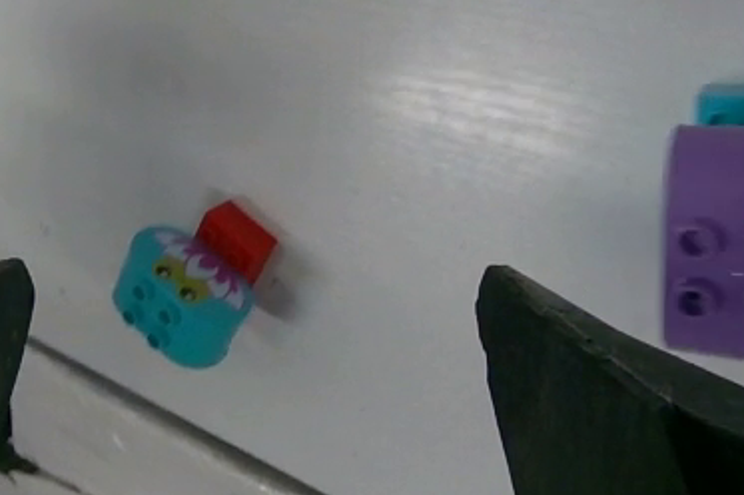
**Question:** In a left-to-right mirrored copy of this picture, which half holds the purple lego seen at (739, 182): right or left?
**Answer:** left

**Question:** Suppose you list the objects from nearest to farthest relative to the camera. Is the cyan lego seen at (176, 292) listed later than the purple lego seen at (739, 182)?
**Answer:** yes

**Question:** If the cyan lego seen at (176, 292) and the purple lego seen at (739, 182) swapped places, would the cyan lego seen at (176, 292) end up closer to the camera than it is now?
**Answer:** yes

**Question:** Starting at the purple lego seen at (739, 182) in the picture, which horizontal direction leads toward the cyan lego seen at (176, 292), right or left?
**Answer:** left

**Question:** Which direction, right or left, would you tug the cyan lego seen at (176, 292) to get it farther from the middle of the image?
**Answer:** left

**Question:** If objects in the photo were listed from top to bottom, which of the purple lego seen at (739, 182) or the cyan lego seen at (176, 292) would come earlier?
**Answer:** the purple lego

